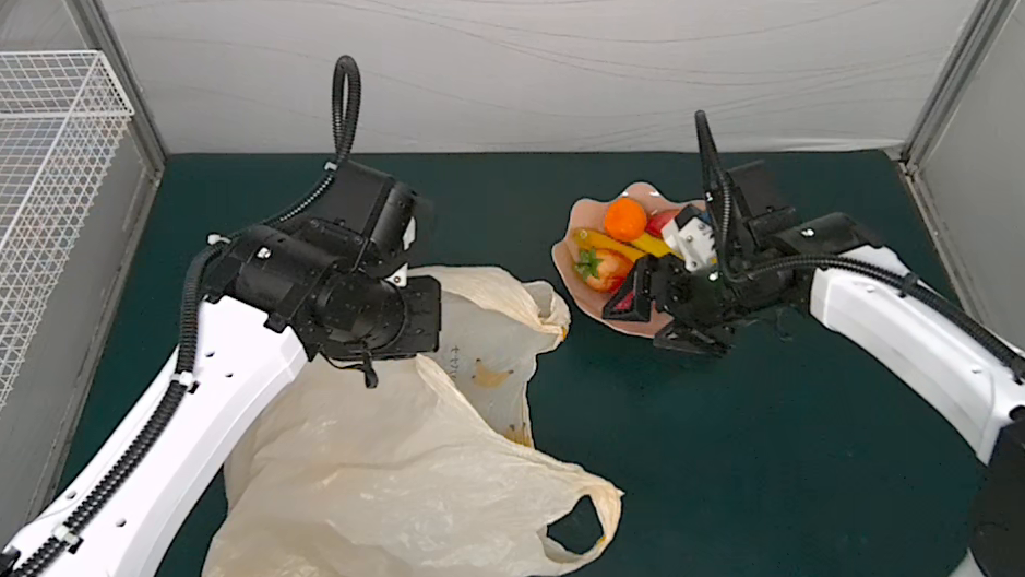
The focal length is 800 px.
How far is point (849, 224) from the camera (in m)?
0.652
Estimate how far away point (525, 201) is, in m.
1.097
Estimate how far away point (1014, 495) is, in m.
0.472
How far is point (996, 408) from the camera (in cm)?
48.4
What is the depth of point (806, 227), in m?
0.651
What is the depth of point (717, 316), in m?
0.754
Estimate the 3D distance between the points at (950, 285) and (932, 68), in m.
0.321
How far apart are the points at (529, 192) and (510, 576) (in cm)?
53.3
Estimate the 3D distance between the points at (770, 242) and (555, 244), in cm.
43.1
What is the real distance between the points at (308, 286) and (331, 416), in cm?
34.9
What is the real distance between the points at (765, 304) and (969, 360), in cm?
21.5
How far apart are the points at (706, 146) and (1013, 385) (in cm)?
34.2
